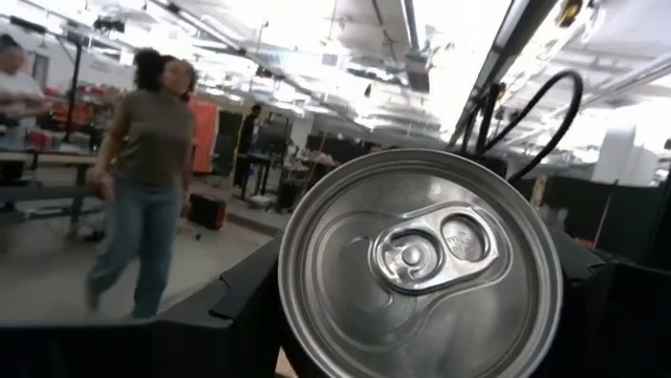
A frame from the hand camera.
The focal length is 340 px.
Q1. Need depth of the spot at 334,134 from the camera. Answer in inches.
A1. 228.7

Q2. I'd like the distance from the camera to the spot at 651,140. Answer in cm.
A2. 385.1

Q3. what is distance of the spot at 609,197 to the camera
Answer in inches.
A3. 130.1

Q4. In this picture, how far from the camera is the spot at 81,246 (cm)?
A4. 322.8

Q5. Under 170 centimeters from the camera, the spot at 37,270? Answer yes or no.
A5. No.

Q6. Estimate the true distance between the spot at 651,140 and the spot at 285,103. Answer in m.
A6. 4.971

